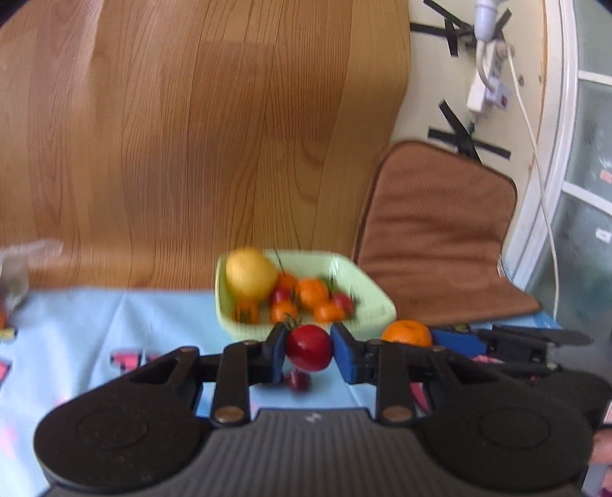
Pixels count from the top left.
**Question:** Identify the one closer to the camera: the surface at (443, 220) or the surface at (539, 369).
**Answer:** The surface at (539, 369).

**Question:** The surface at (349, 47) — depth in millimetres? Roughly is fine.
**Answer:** ~278 millimeters.

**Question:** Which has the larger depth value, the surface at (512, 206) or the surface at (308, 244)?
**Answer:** The surface at (512, 206).

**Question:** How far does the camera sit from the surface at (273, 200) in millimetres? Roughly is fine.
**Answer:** ~379 millimeters.

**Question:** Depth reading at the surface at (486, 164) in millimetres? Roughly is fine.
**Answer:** ~437 millimeters.

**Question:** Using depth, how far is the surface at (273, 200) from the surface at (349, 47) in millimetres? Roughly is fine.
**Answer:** ~229 millimeters.

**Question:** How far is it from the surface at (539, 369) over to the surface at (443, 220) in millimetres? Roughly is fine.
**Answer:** ~360 millimeters.

